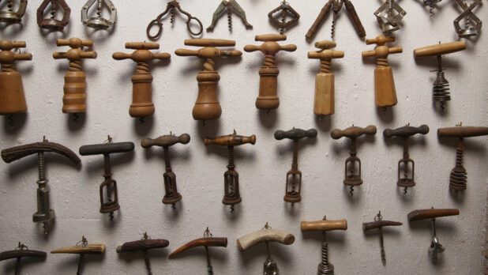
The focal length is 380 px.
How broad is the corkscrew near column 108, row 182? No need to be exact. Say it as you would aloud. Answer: Eleven centimetres
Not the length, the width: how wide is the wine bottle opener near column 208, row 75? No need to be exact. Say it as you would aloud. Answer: Fourteen centimetres
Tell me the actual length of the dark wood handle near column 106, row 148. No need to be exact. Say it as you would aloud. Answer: Eleven centimetres
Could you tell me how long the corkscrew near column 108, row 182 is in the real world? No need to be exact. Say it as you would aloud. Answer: Eighteen centimetres
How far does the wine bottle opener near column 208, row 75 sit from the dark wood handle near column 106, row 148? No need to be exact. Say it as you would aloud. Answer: Twenty-six centimetres
